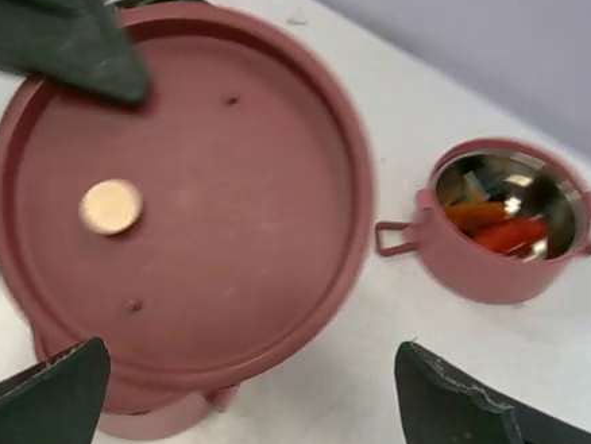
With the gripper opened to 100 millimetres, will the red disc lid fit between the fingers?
Nope
